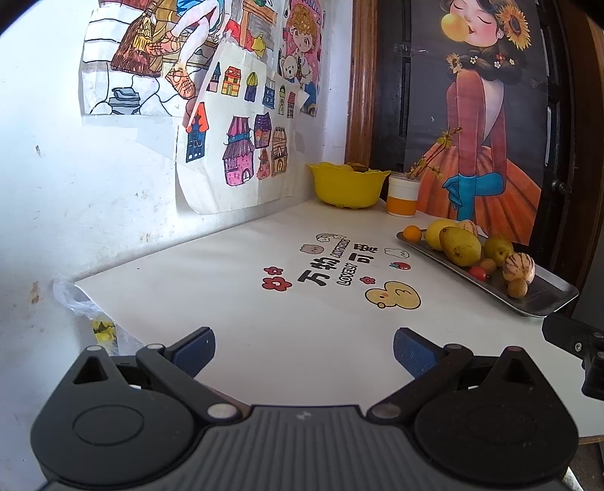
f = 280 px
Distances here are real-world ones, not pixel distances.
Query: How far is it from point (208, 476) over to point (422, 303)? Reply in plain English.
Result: About 278 mm, straight-line.
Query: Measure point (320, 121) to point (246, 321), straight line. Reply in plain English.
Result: approx 685 mm
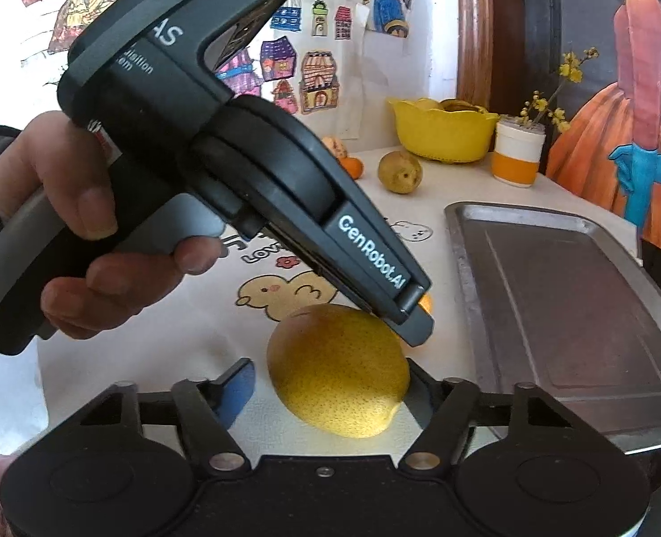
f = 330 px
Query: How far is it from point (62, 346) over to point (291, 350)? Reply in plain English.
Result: About 178 mm, straight-line.
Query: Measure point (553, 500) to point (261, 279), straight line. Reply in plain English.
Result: approx 226 mm
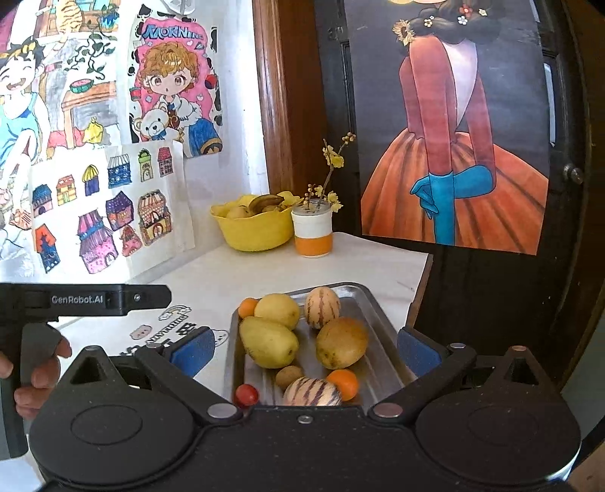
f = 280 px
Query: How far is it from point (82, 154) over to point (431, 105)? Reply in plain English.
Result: About 835 mm, straight-line.
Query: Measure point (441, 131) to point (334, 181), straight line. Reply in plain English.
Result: approx 373 mm
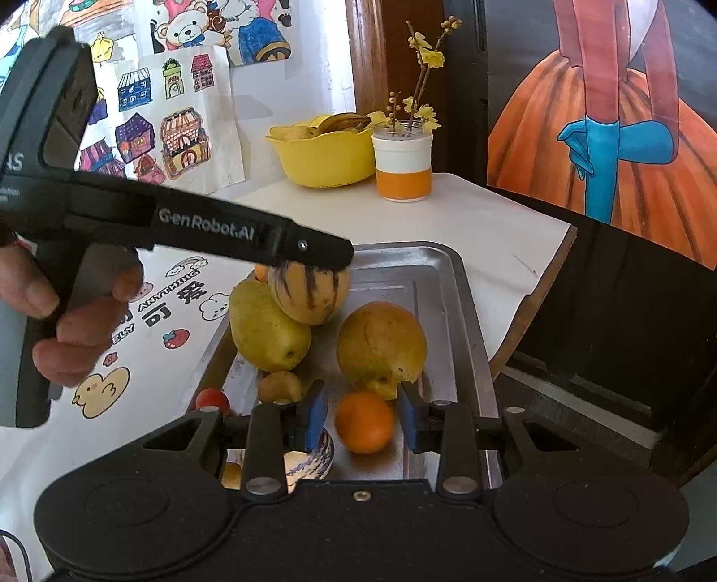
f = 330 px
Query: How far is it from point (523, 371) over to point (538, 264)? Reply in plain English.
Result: About 733 mm, straight-line.
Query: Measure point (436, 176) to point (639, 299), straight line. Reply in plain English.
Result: approx 559 mm
